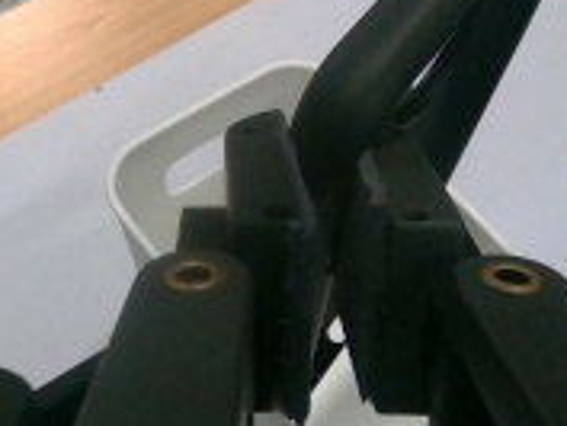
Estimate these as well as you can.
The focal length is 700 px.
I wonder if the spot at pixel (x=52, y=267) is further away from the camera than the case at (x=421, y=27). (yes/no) Yes.
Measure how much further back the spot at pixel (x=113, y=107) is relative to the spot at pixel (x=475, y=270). Depth difference is 11.2 inches.
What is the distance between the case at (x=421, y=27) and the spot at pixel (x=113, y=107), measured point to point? Best guess: 11.2 inches.
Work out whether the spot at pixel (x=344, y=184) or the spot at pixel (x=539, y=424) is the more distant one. I think the spot at pixel (x=344, y=184).
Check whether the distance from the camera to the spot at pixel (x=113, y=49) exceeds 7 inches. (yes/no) Yes.
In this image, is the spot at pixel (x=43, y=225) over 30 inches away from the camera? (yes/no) No.
